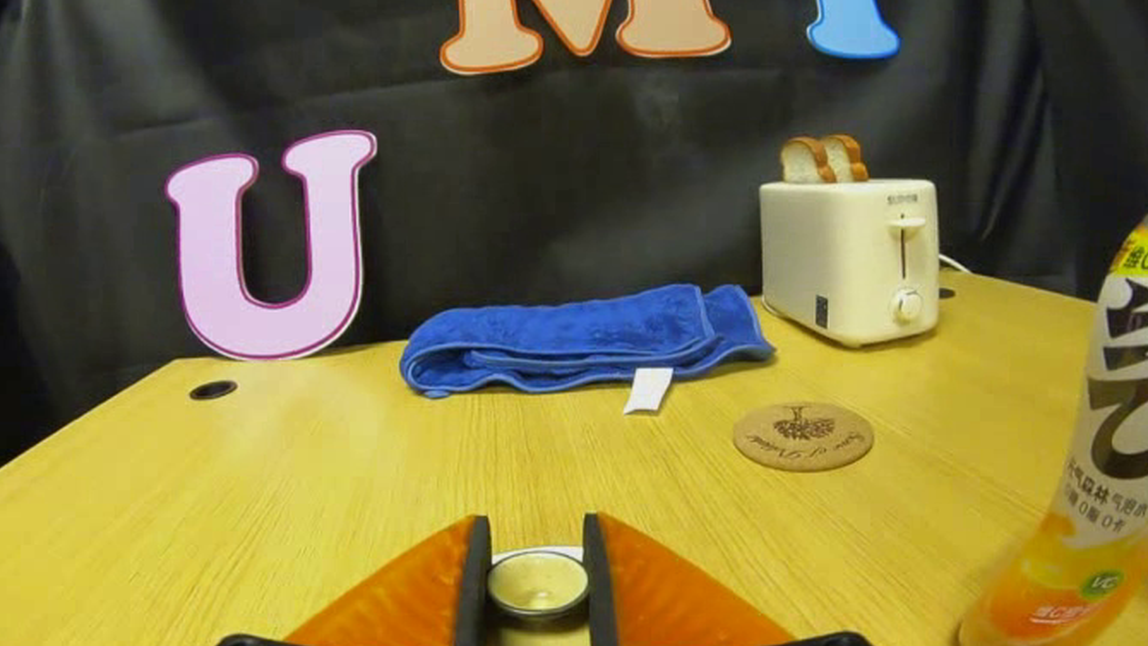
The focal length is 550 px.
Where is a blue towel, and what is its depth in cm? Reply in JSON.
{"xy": [579, 336], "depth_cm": 49.1}
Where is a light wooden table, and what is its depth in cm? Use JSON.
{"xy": [268, 494], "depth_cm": 29.4}
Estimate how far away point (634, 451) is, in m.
0.331
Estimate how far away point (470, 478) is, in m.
0.314
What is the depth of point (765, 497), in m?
0.258
